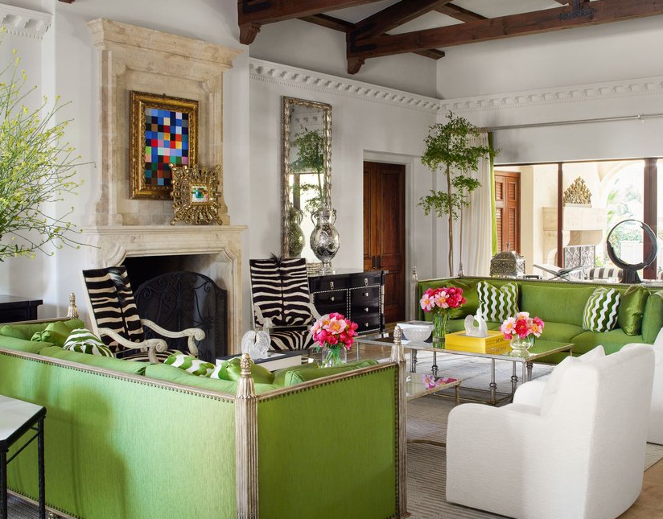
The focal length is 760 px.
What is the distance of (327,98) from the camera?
8692 millimetres

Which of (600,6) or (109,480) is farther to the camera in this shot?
(600,6)

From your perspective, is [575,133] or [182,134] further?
[575,133]

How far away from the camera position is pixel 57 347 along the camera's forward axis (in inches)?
136

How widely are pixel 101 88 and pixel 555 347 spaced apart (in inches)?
157

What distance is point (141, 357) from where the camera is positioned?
211 inches

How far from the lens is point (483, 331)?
17.7ft

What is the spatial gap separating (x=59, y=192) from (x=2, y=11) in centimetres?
134

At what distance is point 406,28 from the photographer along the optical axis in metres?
9.49

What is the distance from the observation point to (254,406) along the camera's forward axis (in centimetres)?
245

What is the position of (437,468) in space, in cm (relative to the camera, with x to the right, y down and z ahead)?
(60, 118, 425)

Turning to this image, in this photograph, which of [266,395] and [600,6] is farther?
[600,6]

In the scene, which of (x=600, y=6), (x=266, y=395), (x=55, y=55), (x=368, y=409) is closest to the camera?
(x=266, y=395)

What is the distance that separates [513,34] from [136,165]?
175 inches

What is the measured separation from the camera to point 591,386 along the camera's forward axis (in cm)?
316

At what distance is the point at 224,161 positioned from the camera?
6936 mm

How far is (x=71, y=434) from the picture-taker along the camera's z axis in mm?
3109

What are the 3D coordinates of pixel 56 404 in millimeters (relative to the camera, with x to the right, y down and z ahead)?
(-1145, 604, 3189)

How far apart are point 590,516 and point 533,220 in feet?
31.8

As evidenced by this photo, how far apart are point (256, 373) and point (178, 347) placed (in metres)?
4.14

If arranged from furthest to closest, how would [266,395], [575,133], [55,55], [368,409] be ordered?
[575,133] > [55,55] > [368,409] > [266,395]

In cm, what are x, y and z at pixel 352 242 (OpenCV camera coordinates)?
(25, -20, 909)

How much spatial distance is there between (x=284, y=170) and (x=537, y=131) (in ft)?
11.8
